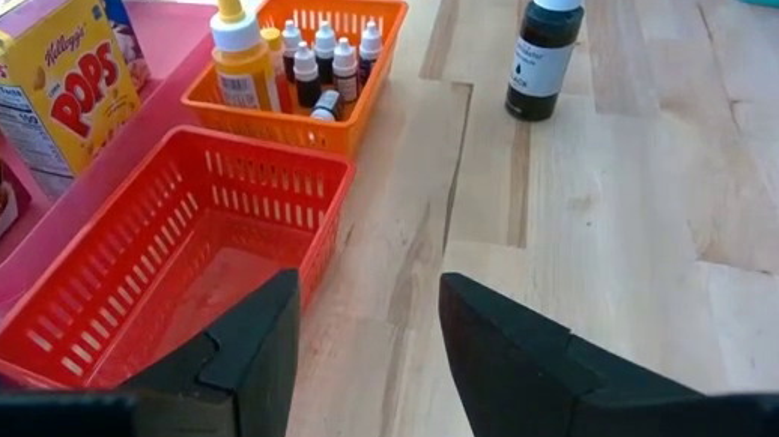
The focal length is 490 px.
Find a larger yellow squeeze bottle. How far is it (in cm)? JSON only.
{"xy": [239, 53], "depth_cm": 28.2}
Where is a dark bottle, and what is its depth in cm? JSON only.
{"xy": [554, 11], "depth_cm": 29.1}
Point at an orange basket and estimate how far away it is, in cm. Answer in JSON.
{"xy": [220, 215], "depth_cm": 30.6}
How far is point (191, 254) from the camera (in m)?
0.290
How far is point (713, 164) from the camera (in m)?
0.307
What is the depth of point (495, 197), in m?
0.304
